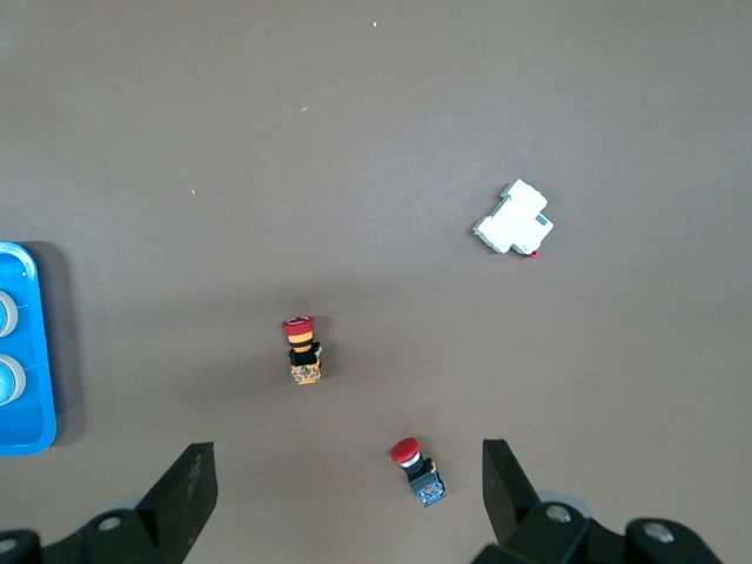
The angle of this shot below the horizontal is 84°.
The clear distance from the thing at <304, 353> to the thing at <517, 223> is 21.4cm.
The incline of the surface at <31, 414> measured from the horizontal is 2°.
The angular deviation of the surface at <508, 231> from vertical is 89°.
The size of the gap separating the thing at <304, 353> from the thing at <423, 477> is 12.9cm.
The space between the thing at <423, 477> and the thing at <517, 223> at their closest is 25.2cm.
